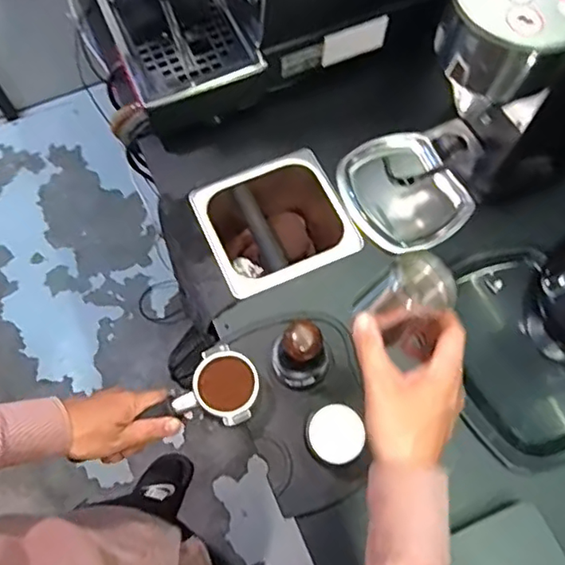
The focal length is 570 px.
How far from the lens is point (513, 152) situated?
2.142 feet

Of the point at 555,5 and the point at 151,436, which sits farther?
the point at 151,436

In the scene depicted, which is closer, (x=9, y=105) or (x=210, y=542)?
(x=210, y=542)

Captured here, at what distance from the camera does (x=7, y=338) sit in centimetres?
162.5

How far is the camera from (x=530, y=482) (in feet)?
1.987

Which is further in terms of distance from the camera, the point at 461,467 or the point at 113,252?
the point at 113,252

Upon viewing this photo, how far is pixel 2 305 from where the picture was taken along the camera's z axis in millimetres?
1659

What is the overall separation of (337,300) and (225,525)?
98.7 cm

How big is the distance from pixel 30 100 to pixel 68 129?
0.166 m

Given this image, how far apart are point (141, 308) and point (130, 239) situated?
0.789 feet

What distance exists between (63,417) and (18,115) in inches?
67.38

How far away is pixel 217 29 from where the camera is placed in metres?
0.734

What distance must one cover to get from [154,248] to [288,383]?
1.200 meters

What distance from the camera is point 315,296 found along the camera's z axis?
67.9 cm

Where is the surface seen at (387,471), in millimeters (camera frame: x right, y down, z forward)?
(77, 140, 426)

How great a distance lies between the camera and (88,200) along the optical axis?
1819mm

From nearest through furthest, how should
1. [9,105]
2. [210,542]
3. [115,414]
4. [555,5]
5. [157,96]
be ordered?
[555,5]
[115,414]
[157,96]
[210,542]
[9,105]

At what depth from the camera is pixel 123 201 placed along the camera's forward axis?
70.78 inches

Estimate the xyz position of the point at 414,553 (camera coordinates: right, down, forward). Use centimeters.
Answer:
(8.9, 18.4, 39.1)

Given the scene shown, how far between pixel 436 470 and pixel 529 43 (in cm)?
35.0

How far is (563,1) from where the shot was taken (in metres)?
0.474

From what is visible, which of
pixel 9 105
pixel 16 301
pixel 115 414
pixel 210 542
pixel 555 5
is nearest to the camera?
pixel 555 5

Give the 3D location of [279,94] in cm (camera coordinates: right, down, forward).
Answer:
(-0.6, -26.6, 79.7)
